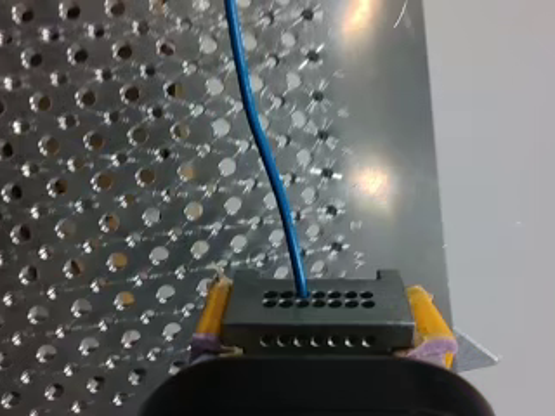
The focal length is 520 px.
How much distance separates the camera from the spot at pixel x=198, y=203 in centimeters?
about 26.5 cm

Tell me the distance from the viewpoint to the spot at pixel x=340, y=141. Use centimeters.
about 27.1 cm

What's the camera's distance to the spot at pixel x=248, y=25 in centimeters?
about 26.1 cm

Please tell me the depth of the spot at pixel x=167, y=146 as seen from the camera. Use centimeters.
about 26.0 cm

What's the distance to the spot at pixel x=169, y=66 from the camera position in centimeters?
about 25.7 cm

